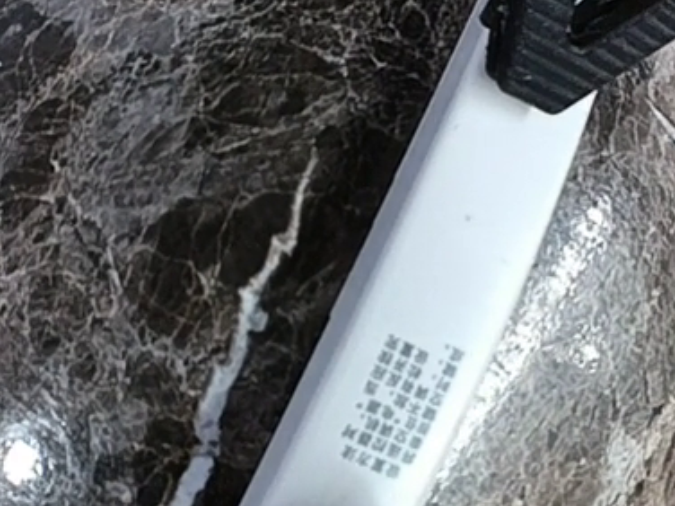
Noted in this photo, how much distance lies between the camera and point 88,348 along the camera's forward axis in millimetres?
122

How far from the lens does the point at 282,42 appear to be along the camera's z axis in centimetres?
13.4

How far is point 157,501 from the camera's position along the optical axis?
12.3 centimetres

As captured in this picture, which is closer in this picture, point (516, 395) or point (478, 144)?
point (478, 144)

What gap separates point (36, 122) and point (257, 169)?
0.166 ft

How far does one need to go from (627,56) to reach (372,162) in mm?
60

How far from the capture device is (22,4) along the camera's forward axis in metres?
0.122

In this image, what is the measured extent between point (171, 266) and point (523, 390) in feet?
0.282

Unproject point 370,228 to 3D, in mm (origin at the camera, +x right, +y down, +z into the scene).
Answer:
(7, -5, 135)

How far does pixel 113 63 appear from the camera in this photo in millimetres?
126

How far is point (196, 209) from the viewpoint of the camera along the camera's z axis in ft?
0.420

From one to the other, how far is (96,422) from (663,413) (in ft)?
0.471

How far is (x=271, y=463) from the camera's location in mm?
109

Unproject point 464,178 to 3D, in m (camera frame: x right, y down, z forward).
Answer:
(0.024, -0.014, 0.113)

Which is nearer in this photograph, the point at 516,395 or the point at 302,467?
the point at 302,467

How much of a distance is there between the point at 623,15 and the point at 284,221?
0.080 metres

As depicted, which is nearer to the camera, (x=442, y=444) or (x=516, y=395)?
(x=442, y=444)

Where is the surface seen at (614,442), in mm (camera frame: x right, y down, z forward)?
(73, 50, 145)

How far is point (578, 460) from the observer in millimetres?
143

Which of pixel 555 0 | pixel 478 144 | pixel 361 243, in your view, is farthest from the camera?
pixel 361 243

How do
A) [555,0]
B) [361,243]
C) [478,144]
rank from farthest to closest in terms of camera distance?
1. [361,243]
2. [478,144]
3. [555,0]

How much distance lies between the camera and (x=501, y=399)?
13.9cm

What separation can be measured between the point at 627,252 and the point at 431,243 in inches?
2.73
